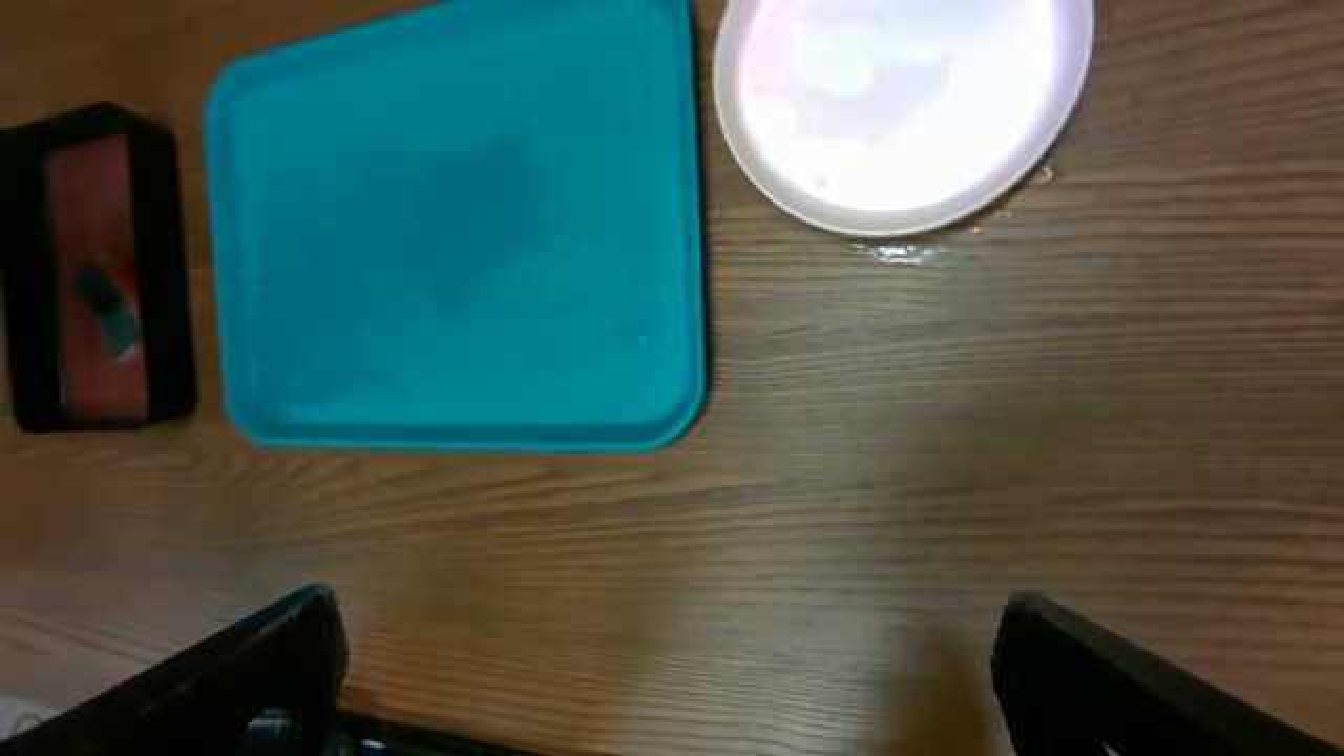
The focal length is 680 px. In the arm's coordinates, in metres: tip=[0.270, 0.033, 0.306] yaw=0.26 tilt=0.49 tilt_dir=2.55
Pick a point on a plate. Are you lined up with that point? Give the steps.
Plate: at (904, 95)
Going straight down, the gripper lands at: (850, 405)
Offset right in the image ≈ 0.024 m
Offset up in the image ≈ 0.169 m
Image right, in the arm's axes = (cos(yaw), sin(yaw)) = (cos(0.26), sin(0.26)) = (0.966, 0.257)
Image up, in the arm's axes = (-sin(yaw), cos(yaw)) = (-0.257, 0.966)
Move = offset right × image right + offset up × image up = 0.024 × (0.966, 0.257) + 0.169 × (-0.257, 0.966) = (-0.020, 0.169) m
Target = tip + move = (0.270, 0.033) + (-0.020, 0.169) = (0.250, 0.202) m
Distance to move = √((-0.020)² + 0.169²) = 0.170 m
Lined up (within 0.02 m)? 0.170 ≥ 0.02, so no
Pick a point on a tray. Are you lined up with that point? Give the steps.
Tray: at (454, 232)
Going straight down, the gripper lands at: (850, 405)
Offset right in the image ≈ -0.273 m
Offset up in the image ≈ 0.111 m
Image right, in the arm's axes = (cos(yaw), sin(yaw)) = (cos(0.26), sin(0.26)) = (0.966, 0.257)
Image up, in the arm's axes = (-sin(yaw), cos(yaw)) = (-0.257, 0.966)
Move = offset right × image right + offset up × image up = -0.273 × (0.966, 0.257) + 0.111 × (-0.257, 0.966) = (-0.292, 0.037) m
Target = tip + move = (0.270, 0.033) + (-0.292, 0.037) = (-0.022, 0.070) m
Distance to move = √((-0.292)² + 0.037²) = 0.294 m
Lined up (within 0.02 m)? 0.294 ≥ 0.02, so no
